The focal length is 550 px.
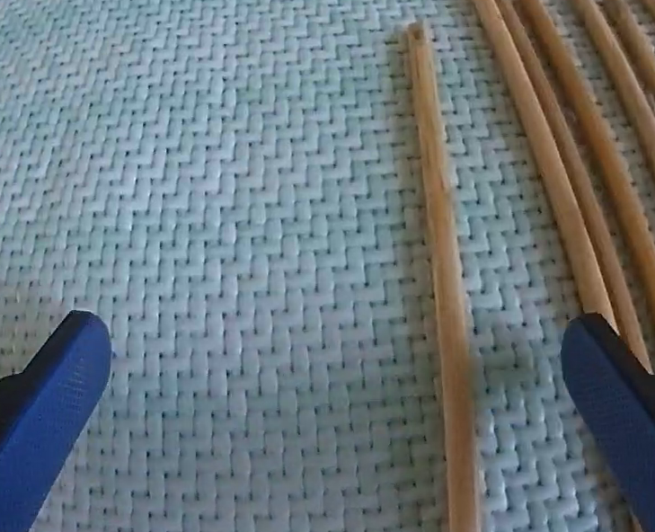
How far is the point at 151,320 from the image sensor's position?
0.13 m

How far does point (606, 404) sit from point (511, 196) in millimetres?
63

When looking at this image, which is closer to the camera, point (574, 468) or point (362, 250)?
point (574, 468)

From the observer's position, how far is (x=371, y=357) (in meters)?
0.12

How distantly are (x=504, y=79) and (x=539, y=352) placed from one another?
0.265 ft

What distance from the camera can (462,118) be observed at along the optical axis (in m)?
0.15

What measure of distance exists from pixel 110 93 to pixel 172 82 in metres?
0.02

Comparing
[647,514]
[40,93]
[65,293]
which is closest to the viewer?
[647,514]

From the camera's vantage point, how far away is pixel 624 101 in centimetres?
14.4

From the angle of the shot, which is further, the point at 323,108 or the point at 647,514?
the point at 323,108

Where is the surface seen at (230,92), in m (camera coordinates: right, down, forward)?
(-0.029, -0.050, 0.155)

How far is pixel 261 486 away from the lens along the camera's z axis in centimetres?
11.6

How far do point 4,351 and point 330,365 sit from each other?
0.09 metres

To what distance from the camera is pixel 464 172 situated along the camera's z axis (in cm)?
14.2

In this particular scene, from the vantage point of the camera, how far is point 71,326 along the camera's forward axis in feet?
0.35

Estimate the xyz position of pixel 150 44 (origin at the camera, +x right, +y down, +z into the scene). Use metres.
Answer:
(-0.058, -0.070, 0.163)

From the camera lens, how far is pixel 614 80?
0.484 feet

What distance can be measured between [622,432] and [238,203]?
0.10 m

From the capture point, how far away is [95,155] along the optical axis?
5.85 inches

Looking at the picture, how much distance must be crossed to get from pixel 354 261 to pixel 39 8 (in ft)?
0.51

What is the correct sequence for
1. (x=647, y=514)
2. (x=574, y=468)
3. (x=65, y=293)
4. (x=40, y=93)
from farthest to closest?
(x=40, y=93) > (x=65, y=293) > (x=574, y=468) > (x=647, y=514)

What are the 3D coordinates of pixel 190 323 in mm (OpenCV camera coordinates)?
(-32, 14, 130)

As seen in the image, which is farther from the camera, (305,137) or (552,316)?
(305,137)
